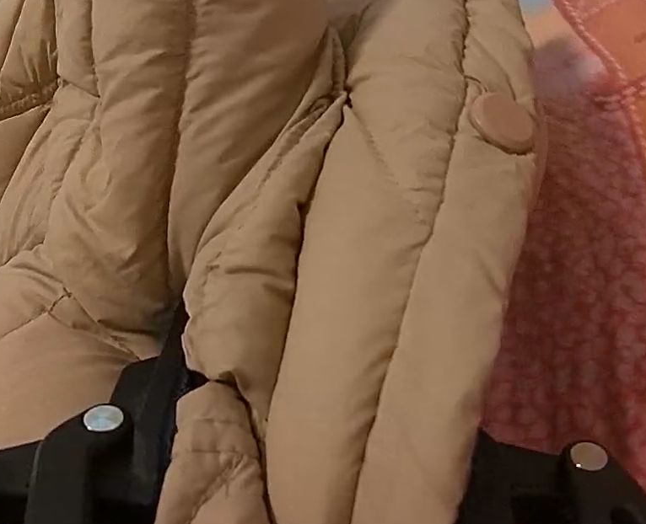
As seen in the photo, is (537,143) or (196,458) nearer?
(196,458)

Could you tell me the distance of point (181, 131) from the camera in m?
0.12

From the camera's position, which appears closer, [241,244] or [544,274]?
[241,244]

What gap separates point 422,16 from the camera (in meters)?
0.12

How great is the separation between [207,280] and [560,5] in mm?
225

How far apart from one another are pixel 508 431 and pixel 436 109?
0.324ft

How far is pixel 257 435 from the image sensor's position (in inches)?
3.41

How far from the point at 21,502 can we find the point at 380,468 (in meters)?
0.06

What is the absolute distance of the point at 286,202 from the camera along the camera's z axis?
102 millimetres

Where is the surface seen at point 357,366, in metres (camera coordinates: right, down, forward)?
(0.006, 0.017, 0.081)

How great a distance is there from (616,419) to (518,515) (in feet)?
0.22

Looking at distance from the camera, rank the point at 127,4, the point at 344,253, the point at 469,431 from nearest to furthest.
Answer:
the point at 469,431 < the point at 344,253 < the point at 127,4

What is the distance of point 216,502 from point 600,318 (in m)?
0.12

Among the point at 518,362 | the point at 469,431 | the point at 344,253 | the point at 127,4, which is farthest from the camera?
the point at 518,362

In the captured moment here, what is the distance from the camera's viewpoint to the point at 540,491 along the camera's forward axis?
74mm

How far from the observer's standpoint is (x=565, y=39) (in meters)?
0.20

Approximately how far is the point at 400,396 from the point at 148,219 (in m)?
0.07

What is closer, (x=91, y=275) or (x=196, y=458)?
(x=196, y=458)

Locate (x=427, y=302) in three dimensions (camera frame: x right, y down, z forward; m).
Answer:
(0.017, 0.007, 0.082)

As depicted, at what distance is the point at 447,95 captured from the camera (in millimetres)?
105

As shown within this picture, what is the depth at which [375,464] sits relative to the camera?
0.07 metres

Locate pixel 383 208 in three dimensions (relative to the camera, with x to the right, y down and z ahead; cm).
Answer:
(1.1, -0.9, 9.3)

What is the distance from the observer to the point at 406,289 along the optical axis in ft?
0.28
